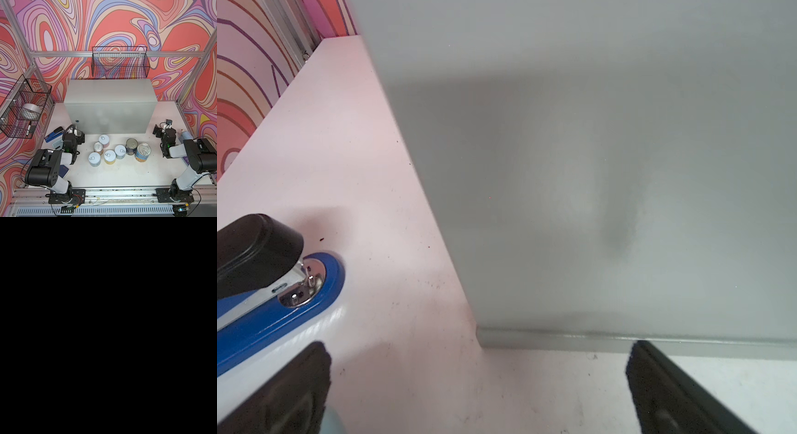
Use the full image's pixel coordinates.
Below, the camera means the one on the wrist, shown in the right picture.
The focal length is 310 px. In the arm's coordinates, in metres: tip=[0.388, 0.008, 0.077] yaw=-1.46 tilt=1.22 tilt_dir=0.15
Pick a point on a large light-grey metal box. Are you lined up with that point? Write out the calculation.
Large light-grey metal box: pixel (656, 106)
Going straight down, the gripper lands at: (491, 405)
Offset right in the image ≈ 0.039 m
Offset up in the image ≈ 0.019 m
Image right, in the arm's axes = (cos(yaw), sin(yaw)) = (cos(-1.46), sin(-1.46)) = (0.111, -0.994)
Image up, in the arm's axes = (-sin(yaw), cos(yaw)) = (0.994, 0.111)
Move = offset right * image right + offset up * image up = 0.039 * (0.111, -0.994) + 0.019 * (0.994, 0.111) = (0.023, -0.037) m
Target = tip + move = (0.388, 0.008) + (0.023, -0.037) = (0.411, -0.029) m
Distance to move = sqrt(0.023^2 + (-0.037)^2) = 0.044 m
Lined up (within 0.02 m)? 0.044 >= 0.02, so no
